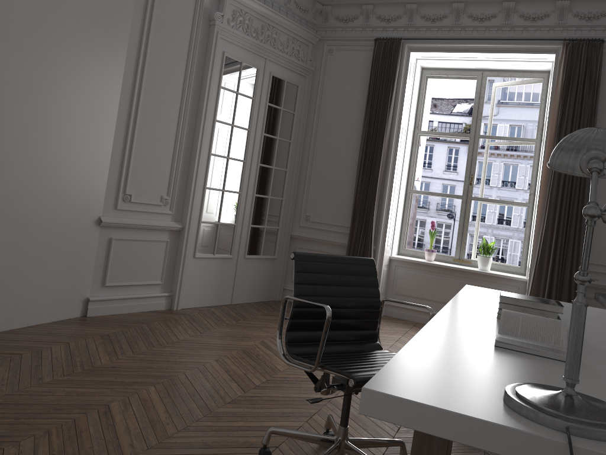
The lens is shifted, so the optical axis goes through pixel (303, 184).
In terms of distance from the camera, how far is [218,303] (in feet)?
17.6

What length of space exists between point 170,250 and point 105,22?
2062 mm

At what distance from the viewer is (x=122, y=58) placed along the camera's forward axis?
4.33 m

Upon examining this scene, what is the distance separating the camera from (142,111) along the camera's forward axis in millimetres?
4531

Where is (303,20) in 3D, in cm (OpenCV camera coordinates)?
(1, -191, 609)

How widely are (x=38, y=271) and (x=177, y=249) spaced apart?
4.49ft

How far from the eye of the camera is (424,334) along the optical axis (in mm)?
1805

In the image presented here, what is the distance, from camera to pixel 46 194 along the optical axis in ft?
12.4

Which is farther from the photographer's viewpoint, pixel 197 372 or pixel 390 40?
pixel 390 40

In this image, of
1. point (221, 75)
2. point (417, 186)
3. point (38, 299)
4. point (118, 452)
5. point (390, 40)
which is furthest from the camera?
point (417, 186)

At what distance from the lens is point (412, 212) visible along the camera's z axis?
9.13 m

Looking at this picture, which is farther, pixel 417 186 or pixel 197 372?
pixel 417 186

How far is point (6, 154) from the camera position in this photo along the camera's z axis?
346cm

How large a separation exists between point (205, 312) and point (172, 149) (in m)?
1.57

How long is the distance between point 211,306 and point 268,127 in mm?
1990

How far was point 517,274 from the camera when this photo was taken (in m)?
5.88

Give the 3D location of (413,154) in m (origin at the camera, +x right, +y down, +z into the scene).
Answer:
(1.36, -0.37, 6.43)

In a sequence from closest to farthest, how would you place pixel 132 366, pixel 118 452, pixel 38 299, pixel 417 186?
pixel 118 452
pixel 132 366
pixel 38 299
pixel 417 186

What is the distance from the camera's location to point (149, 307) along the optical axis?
471 centimetres

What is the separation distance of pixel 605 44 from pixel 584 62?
1.04 feet

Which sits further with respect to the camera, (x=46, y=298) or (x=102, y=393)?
(x=46, y=298)

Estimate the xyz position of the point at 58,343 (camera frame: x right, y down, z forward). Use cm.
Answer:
(-163, 105, 348)

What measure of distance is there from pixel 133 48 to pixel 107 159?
961mm
